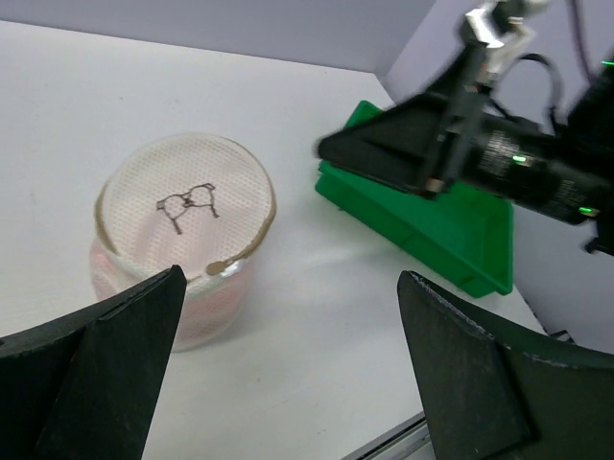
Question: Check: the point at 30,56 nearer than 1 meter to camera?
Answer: yes

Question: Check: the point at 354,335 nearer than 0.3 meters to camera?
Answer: no

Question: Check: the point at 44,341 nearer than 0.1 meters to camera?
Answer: yes

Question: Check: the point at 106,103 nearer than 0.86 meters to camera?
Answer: yes

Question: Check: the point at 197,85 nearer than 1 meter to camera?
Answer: yes

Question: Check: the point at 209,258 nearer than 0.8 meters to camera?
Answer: yes

